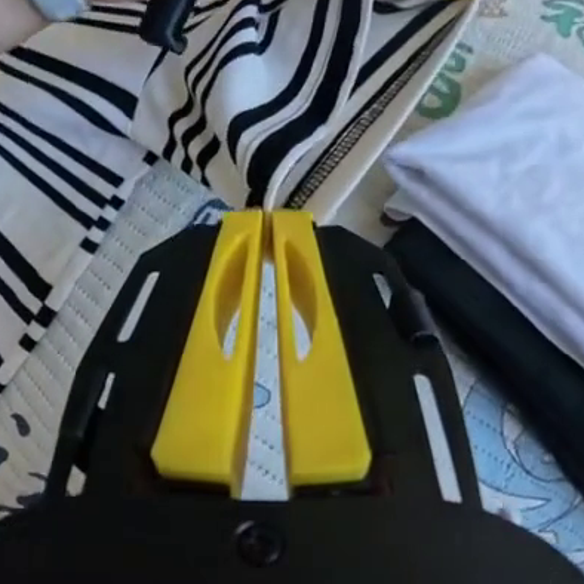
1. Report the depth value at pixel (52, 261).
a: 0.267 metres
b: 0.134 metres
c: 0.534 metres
a: 0.267 metres
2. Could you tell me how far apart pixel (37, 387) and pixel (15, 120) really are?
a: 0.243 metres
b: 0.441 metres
a: 0.243 metres
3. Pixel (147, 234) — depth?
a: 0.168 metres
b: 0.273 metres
b: 0.273 metres
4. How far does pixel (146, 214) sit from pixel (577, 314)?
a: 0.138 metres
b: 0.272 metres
b: 0.272 metres
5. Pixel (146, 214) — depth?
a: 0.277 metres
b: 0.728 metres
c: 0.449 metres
a: 0.277 metres
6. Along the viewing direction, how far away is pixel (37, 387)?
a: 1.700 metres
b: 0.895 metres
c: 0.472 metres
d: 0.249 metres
d: 0.249 metres
